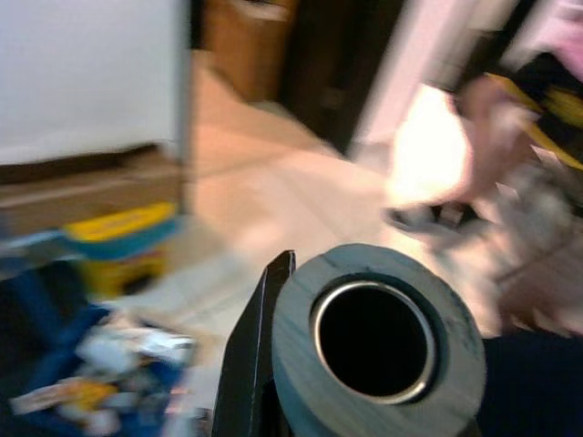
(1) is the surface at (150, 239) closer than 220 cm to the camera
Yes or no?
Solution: yes
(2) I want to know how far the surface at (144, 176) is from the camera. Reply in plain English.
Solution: About 85.0 cm.
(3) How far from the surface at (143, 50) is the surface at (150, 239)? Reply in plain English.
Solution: 44.1 cm
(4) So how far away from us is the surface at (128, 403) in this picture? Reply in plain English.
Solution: 78.4 cm or so.
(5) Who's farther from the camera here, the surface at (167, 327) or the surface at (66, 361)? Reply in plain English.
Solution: It's the surface at (167, 327).
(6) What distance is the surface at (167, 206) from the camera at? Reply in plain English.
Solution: The depth is 89.5 cm.
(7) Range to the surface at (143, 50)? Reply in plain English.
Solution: The depth is 83.4 cm.
